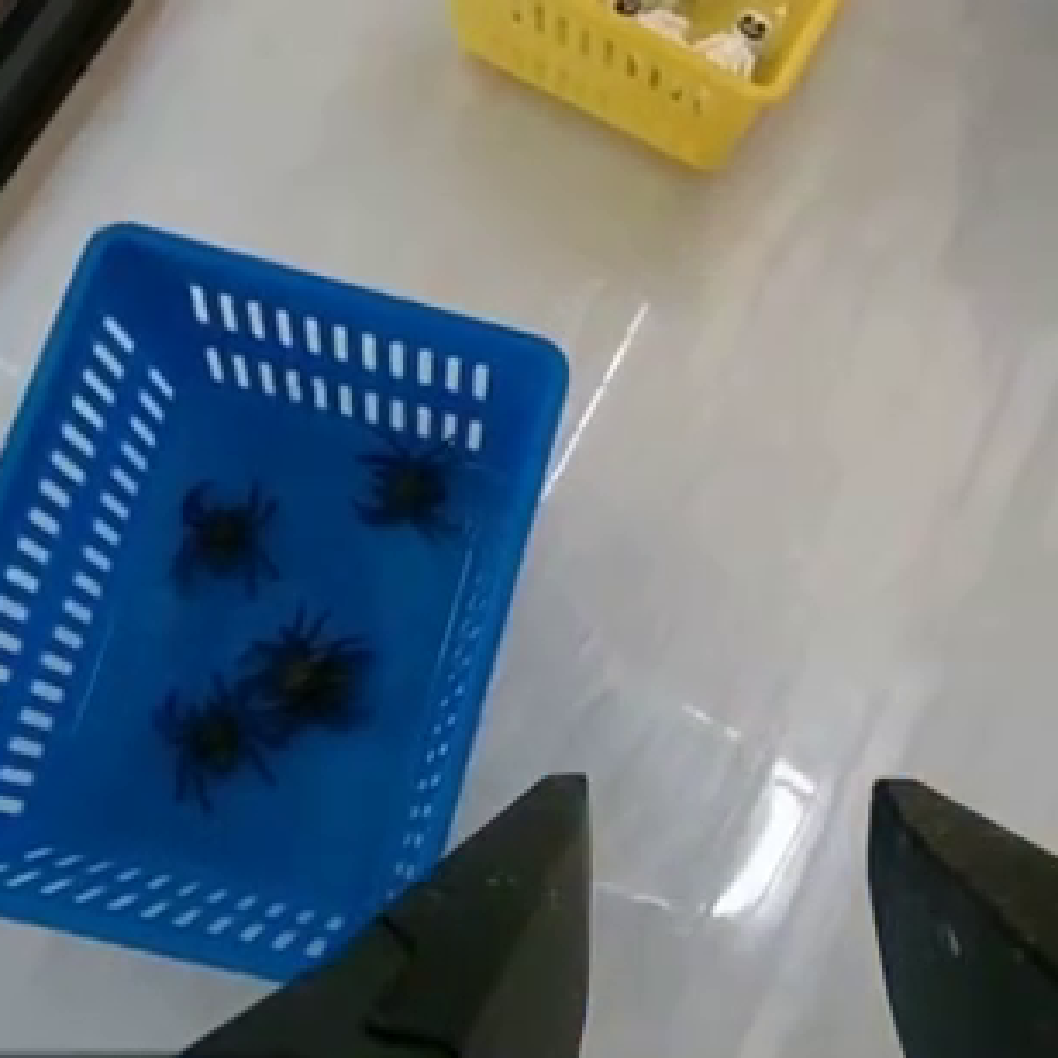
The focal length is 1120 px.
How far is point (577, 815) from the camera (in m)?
0.097
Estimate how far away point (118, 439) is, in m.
0.277
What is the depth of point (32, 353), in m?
0.303
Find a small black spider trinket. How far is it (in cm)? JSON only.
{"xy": [215, 735], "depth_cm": 28.5}
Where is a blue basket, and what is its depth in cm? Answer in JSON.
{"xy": [236, 373], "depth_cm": 29.5}
